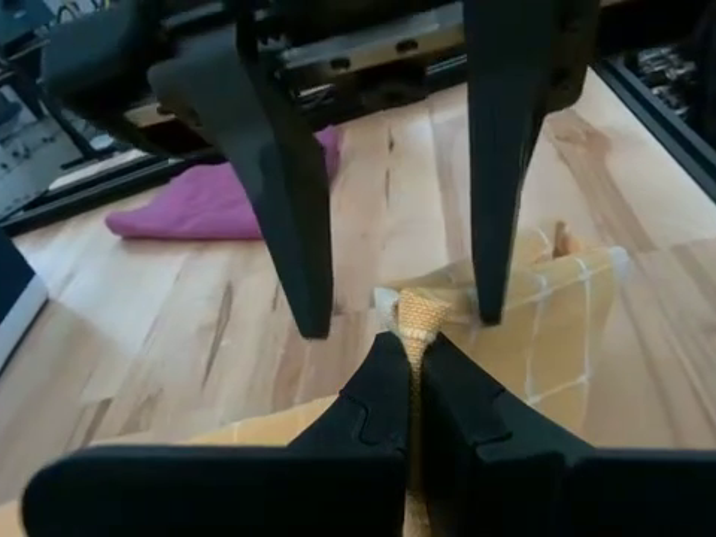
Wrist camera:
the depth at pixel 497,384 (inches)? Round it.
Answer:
~3 in
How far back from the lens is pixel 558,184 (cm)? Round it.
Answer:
~31 cm
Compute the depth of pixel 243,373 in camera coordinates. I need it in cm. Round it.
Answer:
~28 cm
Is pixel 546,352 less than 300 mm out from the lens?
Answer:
yes
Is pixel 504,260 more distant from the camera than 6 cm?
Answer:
yes
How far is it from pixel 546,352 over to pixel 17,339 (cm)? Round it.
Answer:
~43 cm
